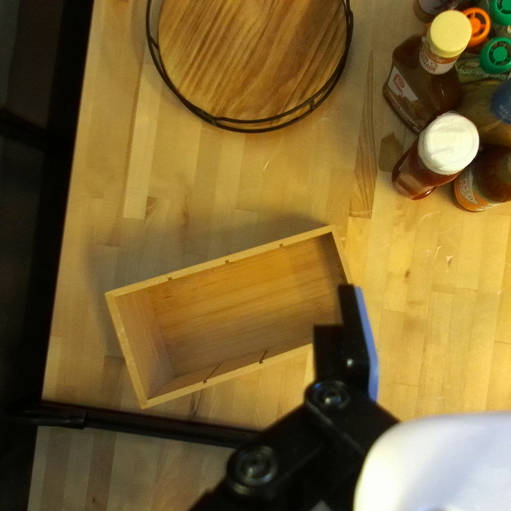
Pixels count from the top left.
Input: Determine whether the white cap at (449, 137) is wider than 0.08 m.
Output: No
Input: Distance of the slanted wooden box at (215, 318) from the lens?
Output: About 0.614 m
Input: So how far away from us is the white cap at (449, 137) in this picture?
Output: About 0.465 m
